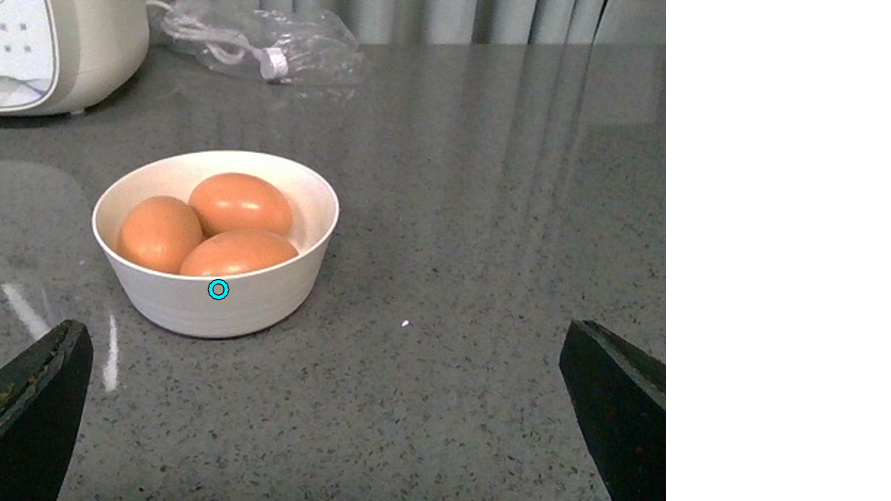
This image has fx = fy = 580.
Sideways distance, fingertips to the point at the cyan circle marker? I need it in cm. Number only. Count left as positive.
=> 2.9
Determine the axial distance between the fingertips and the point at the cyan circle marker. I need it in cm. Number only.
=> 11.1
